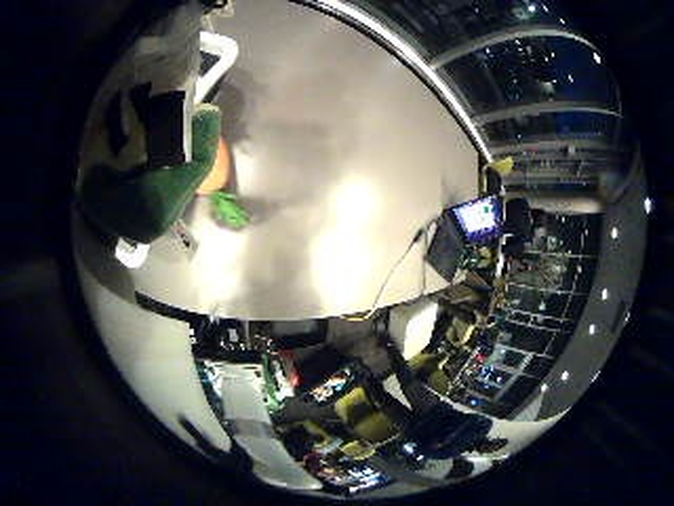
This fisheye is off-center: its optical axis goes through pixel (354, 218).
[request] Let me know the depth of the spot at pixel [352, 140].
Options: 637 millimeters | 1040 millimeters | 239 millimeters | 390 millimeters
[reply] 390 millimeters
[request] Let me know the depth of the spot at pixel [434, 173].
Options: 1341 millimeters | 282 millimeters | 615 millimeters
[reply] 615 millimeters
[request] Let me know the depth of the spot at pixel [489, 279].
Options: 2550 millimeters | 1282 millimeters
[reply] 1282 millimeters
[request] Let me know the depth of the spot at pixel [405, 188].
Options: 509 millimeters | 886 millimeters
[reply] 509 millimeters
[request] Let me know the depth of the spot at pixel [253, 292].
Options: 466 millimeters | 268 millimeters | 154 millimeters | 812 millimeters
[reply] 268 millimeters
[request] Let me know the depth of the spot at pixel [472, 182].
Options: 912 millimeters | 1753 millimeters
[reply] 912 millimeters
